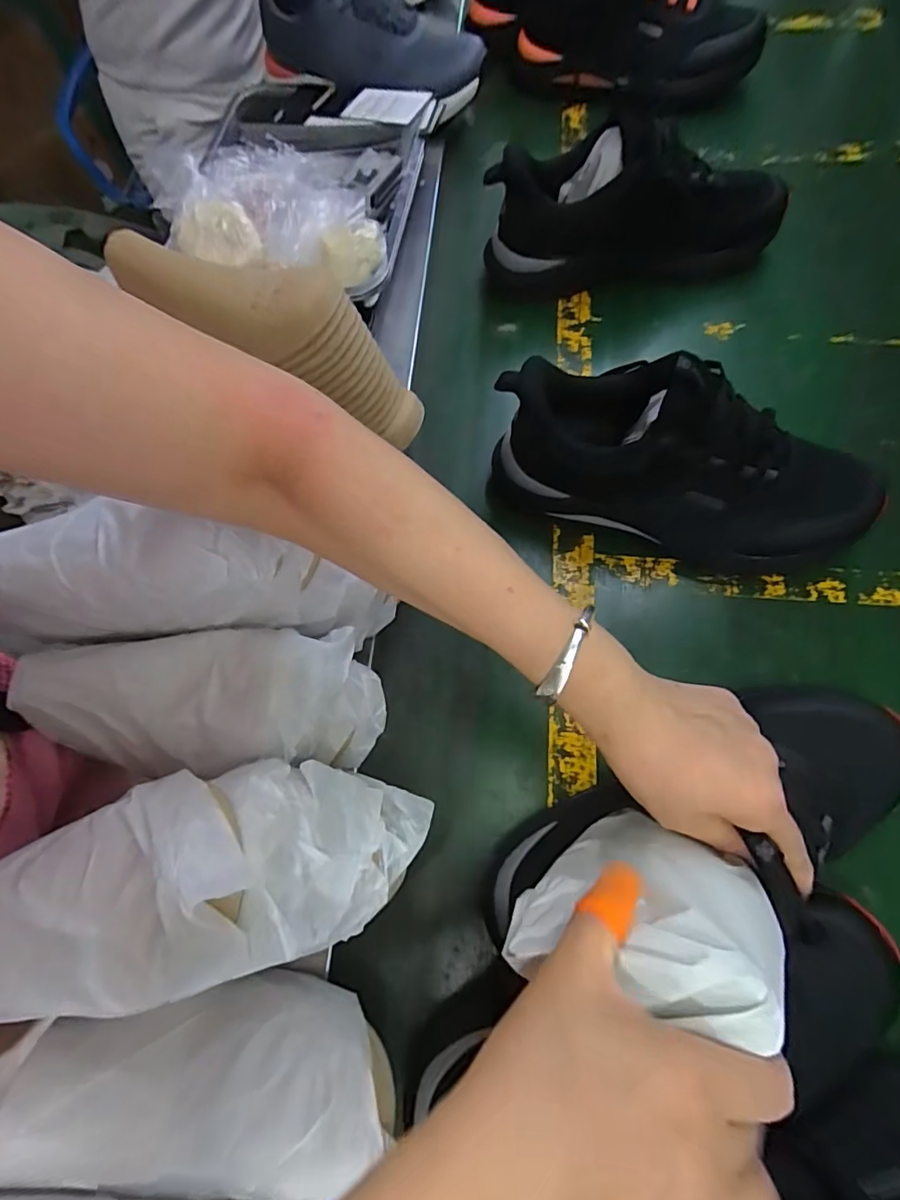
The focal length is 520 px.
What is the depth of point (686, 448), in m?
0.377
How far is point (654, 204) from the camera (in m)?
0.503
